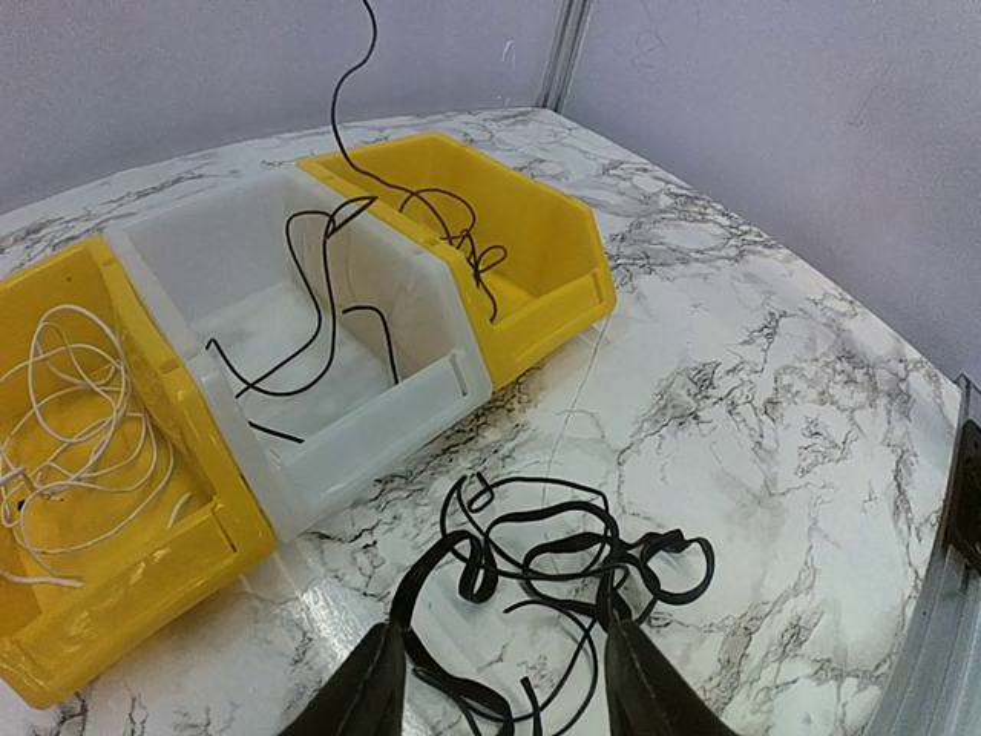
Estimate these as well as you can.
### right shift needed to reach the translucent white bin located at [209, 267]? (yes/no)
No.

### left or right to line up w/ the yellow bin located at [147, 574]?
Left.

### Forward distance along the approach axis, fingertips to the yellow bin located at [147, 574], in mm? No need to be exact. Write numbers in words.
Thirty-five millimetres.

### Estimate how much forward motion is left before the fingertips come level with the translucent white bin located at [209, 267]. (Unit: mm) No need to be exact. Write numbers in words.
Two hundred three millimetres.

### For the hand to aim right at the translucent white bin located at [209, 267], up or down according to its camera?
Up.

